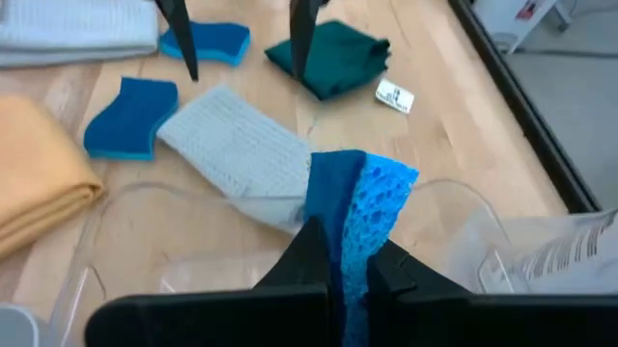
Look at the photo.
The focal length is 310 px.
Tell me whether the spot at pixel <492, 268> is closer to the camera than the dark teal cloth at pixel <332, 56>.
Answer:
yes
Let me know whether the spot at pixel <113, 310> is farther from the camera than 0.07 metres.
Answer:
no
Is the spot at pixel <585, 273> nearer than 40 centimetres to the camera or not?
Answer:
yes
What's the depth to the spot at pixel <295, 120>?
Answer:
36.9 centimetres
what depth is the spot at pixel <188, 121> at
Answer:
32.4 centimetres
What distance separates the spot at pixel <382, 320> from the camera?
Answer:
6.5 centimetres
